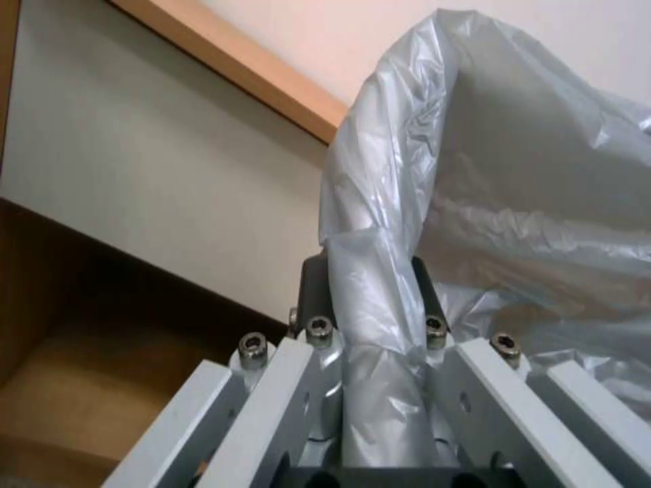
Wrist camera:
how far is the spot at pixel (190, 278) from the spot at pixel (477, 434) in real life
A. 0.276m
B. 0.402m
A

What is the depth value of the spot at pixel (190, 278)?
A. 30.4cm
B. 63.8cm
A

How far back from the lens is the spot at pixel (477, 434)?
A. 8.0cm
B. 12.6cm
A

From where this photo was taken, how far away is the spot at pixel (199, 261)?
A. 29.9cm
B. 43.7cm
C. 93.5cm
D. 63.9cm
A

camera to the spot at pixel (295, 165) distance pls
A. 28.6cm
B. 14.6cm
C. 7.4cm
A

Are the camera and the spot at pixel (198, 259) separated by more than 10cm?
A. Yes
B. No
A

